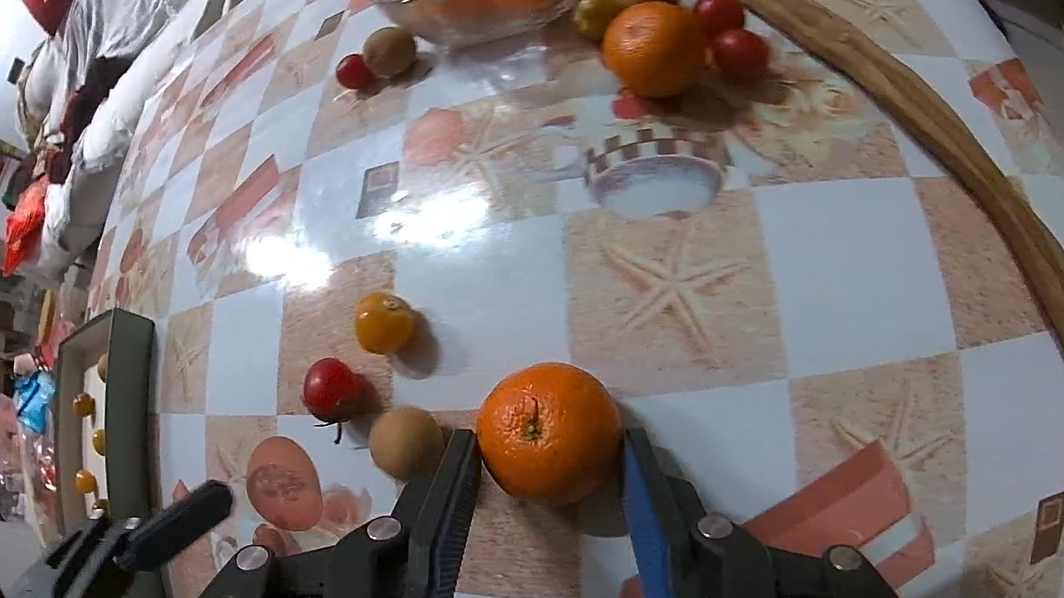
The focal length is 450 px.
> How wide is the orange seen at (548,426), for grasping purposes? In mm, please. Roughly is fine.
About 36 mm.
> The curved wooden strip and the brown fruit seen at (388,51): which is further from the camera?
The brown fruit is the more distant one.
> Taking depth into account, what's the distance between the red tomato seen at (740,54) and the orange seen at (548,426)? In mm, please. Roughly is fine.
My estimate is 140 mm.
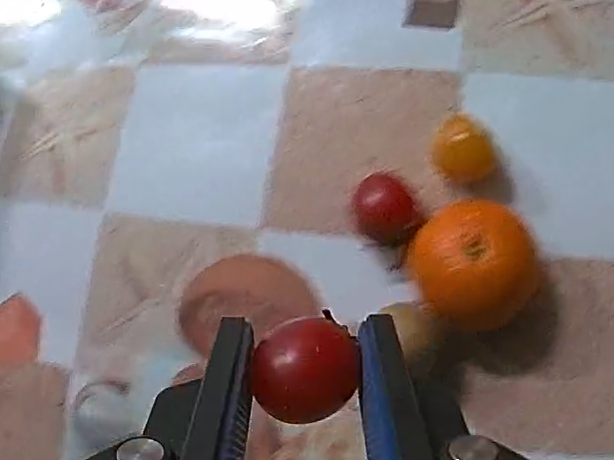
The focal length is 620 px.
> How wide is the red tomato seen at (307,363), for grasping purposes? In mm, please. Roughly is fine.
About 22 mm.
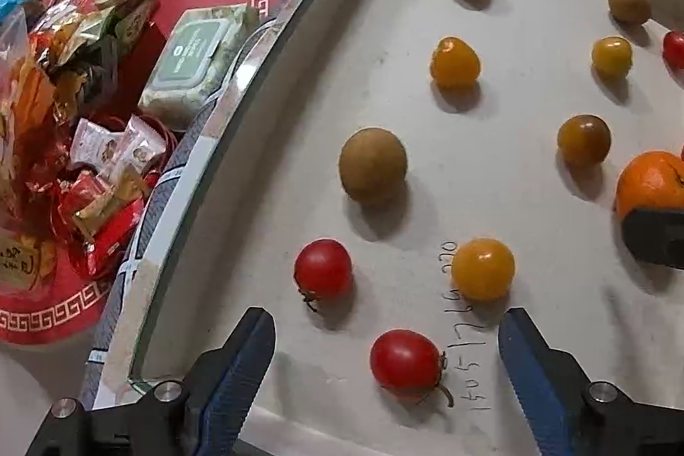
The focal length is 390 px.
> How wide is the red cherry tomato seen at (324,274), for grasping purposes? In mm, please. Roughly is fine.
About 19 mm.
